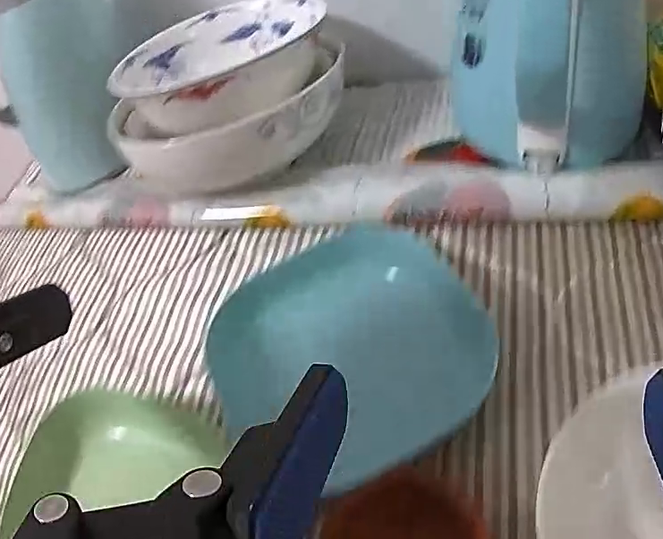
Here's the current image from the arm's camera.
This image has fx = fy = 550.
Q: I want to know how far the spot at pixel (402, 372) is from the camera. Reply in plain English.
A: The depth of the spot at pixel (402, 372) is 28.2 centimetres.
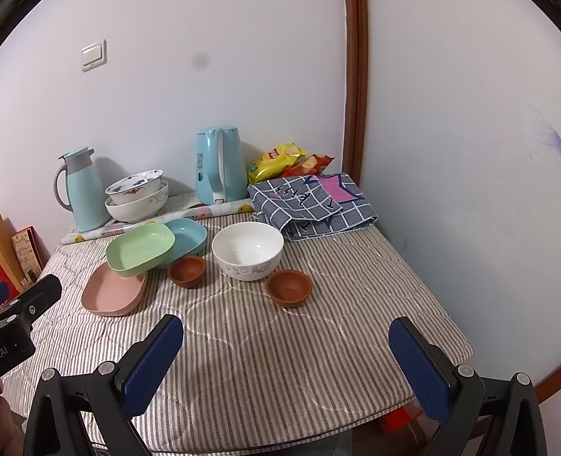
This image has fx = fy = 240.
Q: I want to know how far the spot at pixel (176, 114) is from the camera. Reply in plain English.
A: The depth of the spot at pixel (176, 114) is 60.9 centimetres.
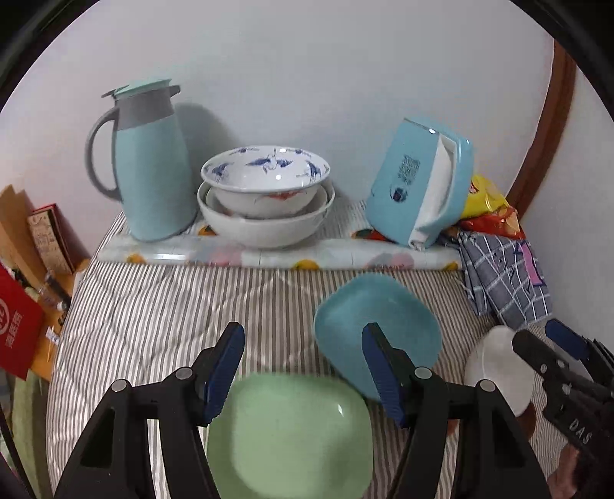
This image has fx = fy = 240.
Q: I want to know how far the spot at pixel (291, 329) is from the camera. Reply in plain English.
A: The depth of the spot at pixel (291, 329) is 26.2 centimetres.
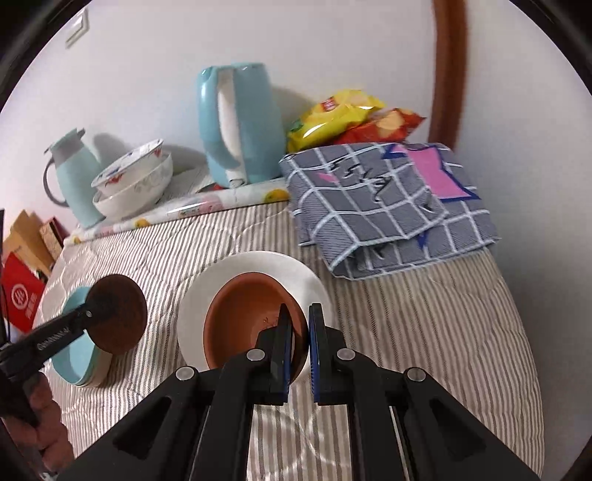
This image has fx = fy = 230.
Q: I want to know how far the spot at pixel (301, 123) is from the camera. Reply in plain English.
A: The depth of the spot at pixel (301, 123) is 34.7 centimetres.
